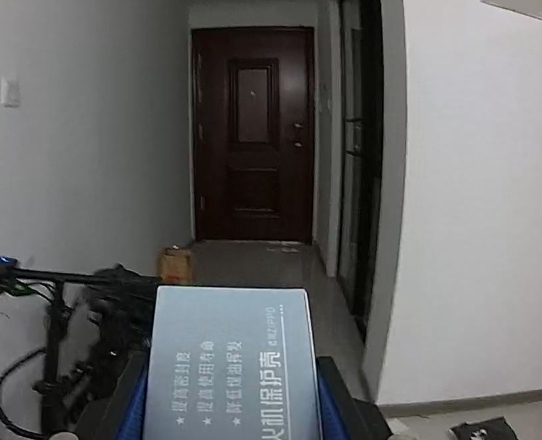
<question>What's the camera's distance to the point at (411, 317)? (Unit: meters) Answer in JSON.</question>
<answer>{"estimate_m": 1.45}</answer>
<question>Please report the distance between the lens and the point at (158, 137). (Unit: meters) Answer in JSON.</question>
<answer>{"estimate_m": 2.85}</answer>
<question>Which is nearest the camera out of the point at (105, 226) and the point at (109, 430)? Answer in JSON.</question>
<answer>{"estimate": "point at (109, 430)"}</answer>
